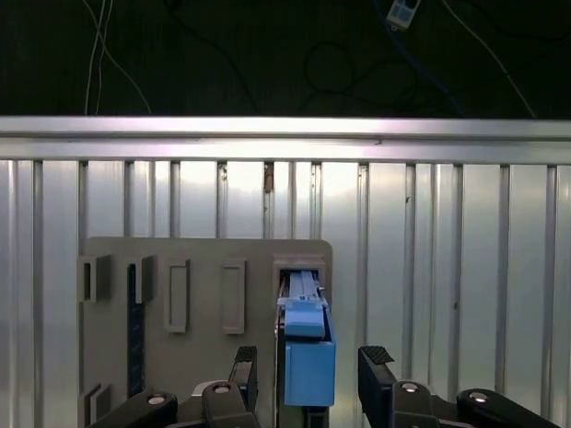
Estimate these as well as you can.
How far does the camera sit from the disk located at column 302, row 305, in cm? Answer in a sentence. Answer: Looking through the camera, the disk located at column 302, row 305 is about 15.7 cm away.
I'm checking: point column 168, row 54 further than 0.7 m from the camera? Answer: yes
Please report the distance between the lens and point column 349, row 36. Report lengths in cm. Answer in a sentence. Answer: The estimated depth of point column 349, row 36 from the camera is 112.4 cm.
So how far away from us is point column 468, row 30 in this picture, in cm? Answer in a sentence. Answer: Point column 468, row 30 sits 111.7 cm from the camera.
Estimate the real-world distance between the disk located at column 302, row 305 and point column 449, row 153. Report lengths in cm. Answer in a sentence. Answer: The distance of the disk located at column 302, row 305 from point column 449, row 153 is about 21.9 cm.
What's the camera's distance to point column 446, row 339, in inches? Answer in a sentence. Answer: The camera sees point column 446, row 339 at a depth of 12.1 in.
